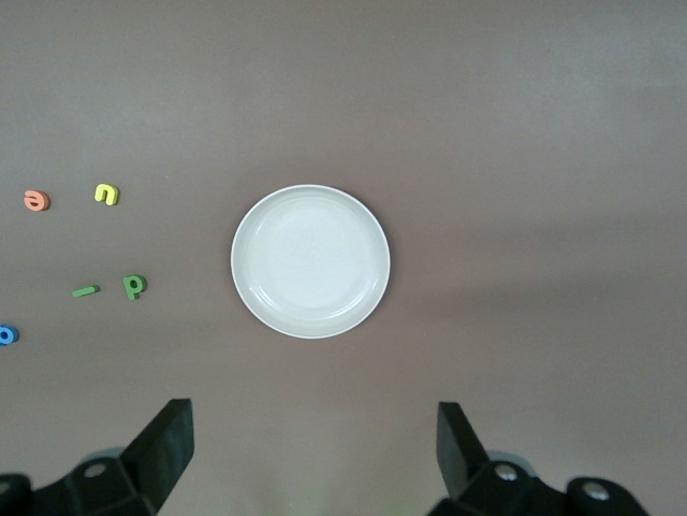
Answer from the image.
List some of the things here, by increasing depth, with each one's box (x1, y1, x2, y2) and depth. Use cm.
white plate: [231, 185, 391, 339]; 53.6 cm
blue plastic letter: [0, 325, 19, 346]; 56.3 cm

